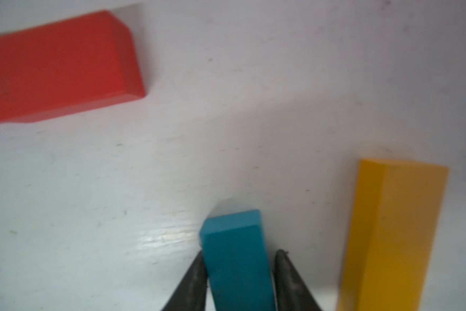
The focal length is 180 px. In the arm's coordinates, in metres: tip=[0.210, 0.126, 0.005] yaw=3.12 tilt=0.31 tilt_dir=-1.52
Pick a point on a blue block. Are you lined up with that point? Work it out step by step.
Blue block: pixel (235, 258)
Where the gripper would land: (246, 262)
Error right in the image ≈ -0.005 m
Error up in the image ≈ 0.014 m
Image right, in the arm's axes = (cos(yaw), sin(yaw)) = (cos(3.12), sin(3.12)) = (-1.000, 0.022)
Image up, in the arm's axes = (-sin(yaw), cos(yaw)) = (-0.022, -1.000)
Move = error right × image right + error up × image up = -0.005 × (-1.000, 0.022) + 0.014 × (-0.022, -1.000) = (0.005, -0.014) m
Target = tip + move = (0.210, 0.126) + (0.005, -0.014) = (0.215, 0.112) m
Distance to move = √(0.005² + (-0.014)²) = 0.015 m
Lined up (within 0.02 m)? 0.015 < 0.02, so yes
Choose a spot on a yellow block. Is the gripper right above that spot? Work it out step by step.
Yellow block: pixel (400, 187)
Where the gripper would land: (246, 262)
Error right in the image ≈ 0.062 m
Error up in the image ≈ 0.043 m
Image right, in the arm's axes = (cos(yaw), sin(yaw)) = (cos(3.12), sin(3.12)) = (-1.000, 0.022)
Image up, in the arm's axes = (-sin(yaw), cos(yaw)) = (-0.022, -1.000)
Move = error right × image right + error up × image up = 0.062 × (-1.000, 0.022) + 0.043 × (-0.022, -1.000) = (-0.063, -0.042) m
Target = tip + move = (0.210, 0.126) + (-0.063, -0.042) = (0.147, 0.084) m
Distance to move = √((-0.063)² + (-0.042)²) = 0.076 m
Lined up (within 0.02 m)? 0.076 ≥ 0.02, so no
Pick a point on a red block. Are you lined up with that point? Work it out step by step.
Red block: pixel (62, 68)
Where the gripper would land: (246, 262)
Error right in the image ≈ -0.076 m
Error up in the image ≈ 0.087 m
Image right, in the arm's axes = (cos(yaw), sin(yaw)) = (cos(3.12), sin(3.12)) = (-1.000, 0.022)
Image up, in the arm's axes = (-sin(yaw), cos(yaw)) = (-0.022, -1.000)
Move = error right × image right + error up × image up = -0.076 × (-1.000, 0.022) + 0.087 × (-0.022, -1.000) = (0.074, -0.089) m
Target = tip + move = (0.210, 0.126) + (0.074, -0.089) = (0.284, 0.037) m
Distance to move = √(0.074² + (-0.089)²) = 0.116 m
Lined up (within 0.02 m)? 0.116 ≥ 0.02, so no
